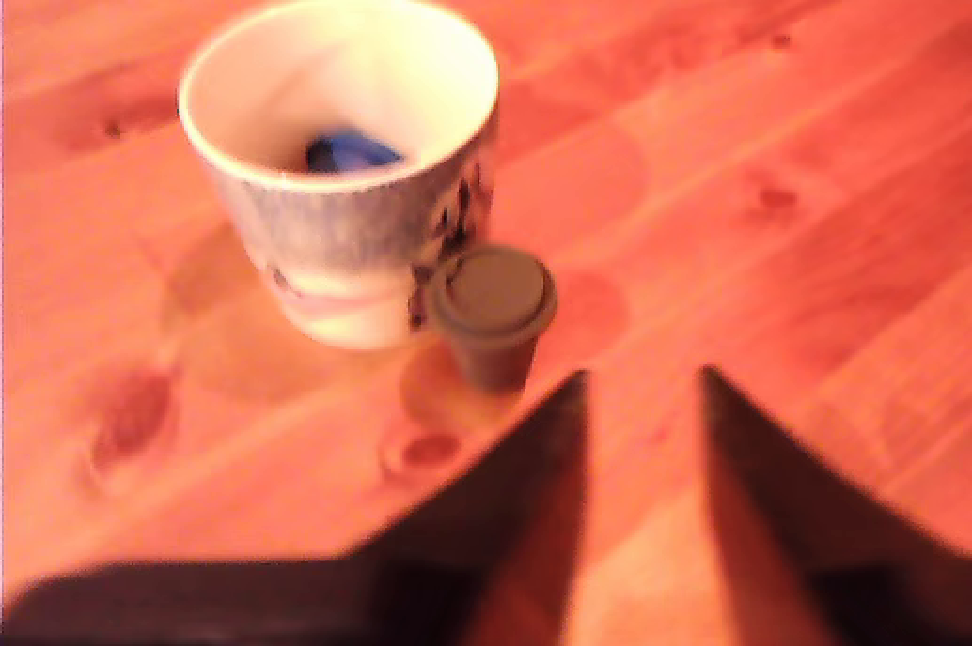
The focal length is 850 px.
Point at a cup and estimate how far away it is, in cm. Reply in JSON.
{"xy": [390, 66], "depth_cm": 27.1}
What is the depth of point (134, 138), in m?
0.324
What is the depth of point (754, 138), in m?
0.350
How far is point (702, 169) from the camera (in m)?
0.335
